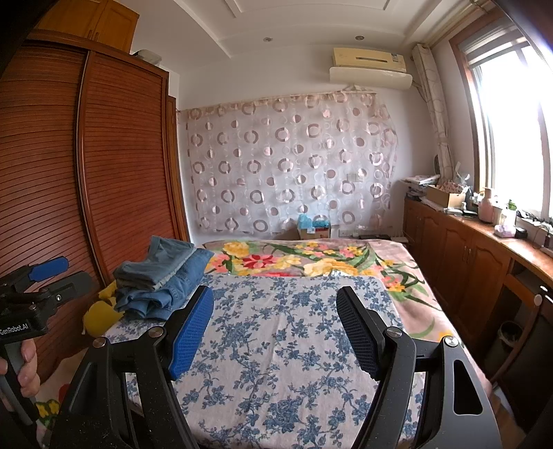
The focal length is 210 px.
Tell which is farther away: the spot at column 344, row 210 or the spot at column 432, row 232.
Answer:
the spot at column 344, row 210
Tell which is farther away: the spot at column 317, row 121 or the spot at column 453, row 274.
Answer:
the spot at column 317, row 121
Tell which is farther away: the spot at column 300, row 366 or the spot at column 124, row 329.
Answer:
the spot at column 124, row 329
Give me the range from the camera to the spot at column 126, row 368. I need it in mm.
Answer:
62 millimeters
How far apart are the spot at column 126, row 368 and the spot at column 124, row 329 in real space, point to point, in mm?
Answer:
467 millimeters
